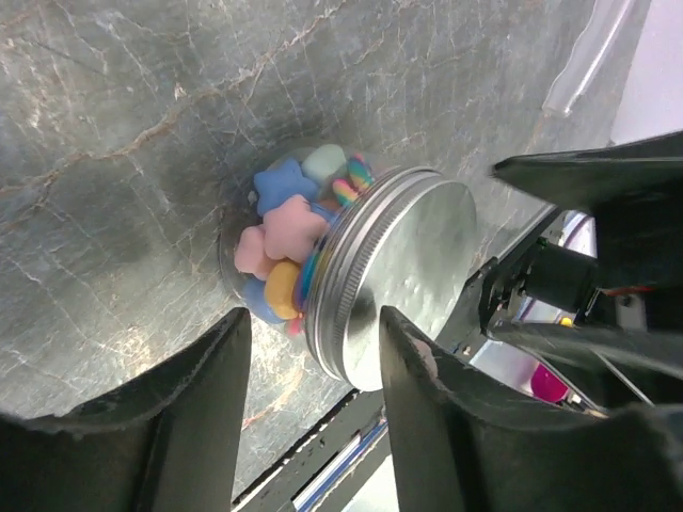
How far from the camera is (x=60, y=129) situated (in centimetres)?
11.9

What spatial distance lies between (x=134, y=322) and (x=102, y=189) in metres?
0.050

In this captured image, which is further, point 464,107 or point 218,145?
point 464,107

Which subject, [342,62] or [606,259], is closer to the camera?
[342,62]

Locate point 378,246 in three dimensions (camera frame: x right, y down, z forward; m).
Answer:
(0.010, -0.003, 0.132)

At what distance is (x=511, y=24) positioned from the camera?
0.299 meters

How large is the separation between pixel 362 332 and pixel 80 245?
0.089m

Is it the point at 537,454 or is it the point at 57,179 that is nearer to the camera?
the point at 537,454

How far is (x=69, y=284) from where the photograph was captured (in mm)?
135

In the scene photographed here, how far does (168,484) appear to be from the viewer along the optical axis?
6.4cm

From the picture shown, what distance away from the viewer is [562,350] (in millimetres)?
184

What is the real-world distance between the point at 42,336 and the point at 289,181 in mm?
91

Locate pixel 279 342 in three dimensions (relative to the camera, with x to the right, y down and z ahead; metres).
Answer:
(-0.031, 0.043, 0.227)

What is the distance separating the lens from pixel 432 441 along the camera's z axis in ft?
0.251

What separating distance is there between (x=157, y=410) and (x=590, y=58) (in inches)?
16.17

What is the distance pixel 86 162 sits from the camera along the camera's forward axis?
12.7 centimetres

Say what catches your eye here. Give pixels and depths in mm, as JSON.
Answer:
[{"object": "lid", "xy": [403, 267], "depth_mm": 149}]

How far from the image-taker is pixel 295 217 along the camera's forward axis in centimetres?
14.8
